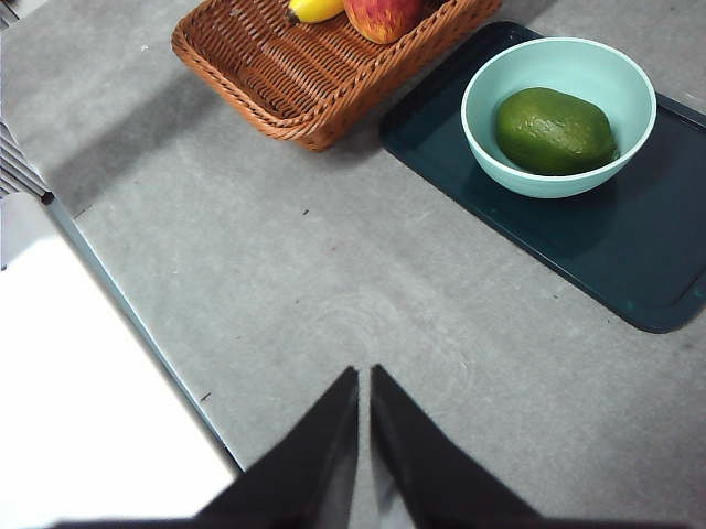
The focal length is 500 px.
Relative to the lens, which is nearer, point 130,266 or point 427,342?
point 427,342

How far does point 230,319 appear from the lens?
1.222 ft

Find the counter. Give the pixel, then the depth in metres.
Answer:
[363, 299], 0.357 metres

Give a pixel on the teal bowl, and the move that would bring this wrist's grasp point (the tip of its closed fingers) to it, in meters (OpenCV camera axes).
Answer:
(560, 182), offset (0.120, -0.079, 0.181)

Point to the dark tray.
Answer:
[651,276]

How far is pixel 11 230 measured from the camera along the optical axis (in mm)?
455

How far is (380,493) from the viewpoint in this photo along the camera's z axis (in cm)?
10.7

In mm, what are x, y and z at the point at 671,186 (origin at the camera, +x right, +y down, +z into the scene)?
(213, -53, 344)

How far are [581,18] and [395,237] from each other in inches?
10.17

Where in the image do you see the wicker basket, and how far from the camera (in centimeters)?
(298, 82), 45.1 centimeters

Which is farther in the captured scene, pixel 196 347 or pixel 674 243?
pixel 196 347

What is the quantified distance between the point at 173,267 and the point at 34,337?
12.3cm

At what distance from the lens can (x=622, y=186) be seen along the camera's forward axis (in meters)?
0.352

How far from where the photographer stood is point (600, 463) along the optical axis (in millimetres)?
285

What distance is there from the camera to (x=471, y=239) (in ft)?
1.186

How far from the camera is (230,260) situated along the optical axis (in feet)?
1.297

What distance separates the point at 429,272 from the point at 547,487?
152mm

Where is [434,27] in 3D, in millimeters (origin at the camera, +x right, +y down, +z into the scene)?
(55, -178, 377)

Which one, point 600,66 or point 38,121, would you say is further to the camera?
point 38,121

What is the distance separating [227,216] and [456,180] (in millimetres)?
189

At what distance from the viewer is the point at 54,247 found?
1.433 feet
